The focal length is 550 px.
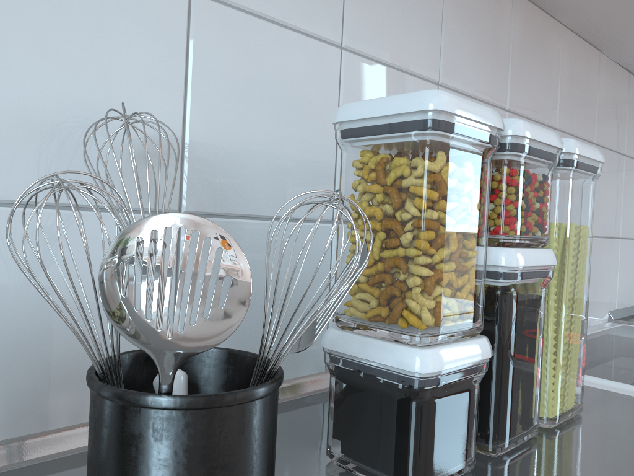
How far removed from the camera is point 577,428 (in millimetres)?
497

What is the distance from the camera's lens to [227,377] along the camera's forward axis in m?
0.32

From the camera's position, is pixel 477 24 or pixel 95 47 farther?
pixel 477 24

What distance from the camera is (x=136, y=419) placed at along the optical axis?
0.76ft

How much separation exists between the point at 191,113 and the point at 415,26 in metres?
0.35

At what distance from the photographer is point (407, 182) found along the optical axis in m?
0.35

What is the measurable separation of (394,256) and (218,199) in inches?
7.4

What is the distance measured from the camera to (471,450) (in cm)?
39

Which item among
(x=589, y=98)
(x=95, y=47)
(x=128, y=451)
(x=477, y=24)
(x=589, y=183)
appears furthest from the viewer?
(x=589, y=98)

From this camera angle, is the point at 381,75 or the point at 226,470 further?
the point at 381,75

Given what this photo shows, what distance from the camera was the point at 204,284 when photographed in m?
0.21

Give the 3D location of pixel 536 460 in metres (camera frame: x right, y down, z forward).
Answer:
(0.18, 0.18, 0.42)

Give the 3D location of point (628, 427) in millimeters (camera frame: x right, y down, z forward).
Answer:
(302, 181, 506)

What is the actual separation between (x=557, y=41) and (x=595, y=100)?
0.21 meters

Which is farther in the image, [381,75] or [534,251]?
[381,75]

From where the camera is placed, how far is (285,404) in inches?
20.7

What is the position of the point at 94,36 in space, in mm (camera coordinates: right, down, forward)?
(-152, -144, 403)

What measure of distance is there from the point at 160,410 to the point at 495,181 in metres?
0.31

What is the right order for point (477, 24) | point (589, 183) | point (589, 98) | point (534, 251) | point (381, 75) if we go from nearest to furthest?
1. point (534, 251)
2. point (589, 183)
3. point (381, 75)
4. point (477, 24)
5. point (589, 98)

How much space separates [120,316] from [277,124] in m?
0.35

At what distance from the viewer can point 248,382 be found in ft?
1.02

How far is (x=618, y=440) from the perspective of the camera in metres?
0.47
